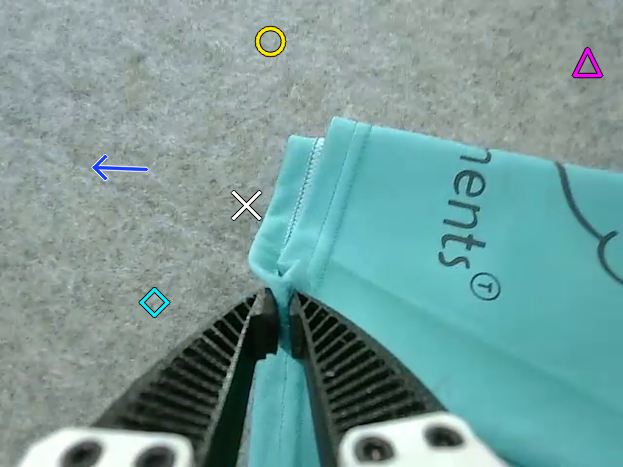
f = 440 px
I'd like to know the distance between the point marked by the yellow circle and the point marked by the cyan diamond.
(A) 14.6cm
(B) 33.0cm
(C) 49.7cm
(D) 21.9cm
(A)

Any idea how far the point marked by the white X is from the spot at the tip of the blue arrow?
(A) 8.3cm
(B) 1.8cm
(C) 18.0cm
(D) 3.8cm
(A)

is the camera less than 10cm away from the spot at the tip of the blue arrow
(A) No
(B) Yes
(A)

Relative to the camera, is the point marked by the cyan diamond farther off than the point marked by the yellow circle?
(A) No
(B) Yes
(A)

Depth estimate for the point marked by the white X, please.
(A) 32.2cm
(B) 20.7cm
(B)

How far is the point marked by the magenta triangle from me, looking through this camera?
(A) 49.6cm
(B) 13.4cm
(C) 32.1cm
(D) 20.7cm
(D)

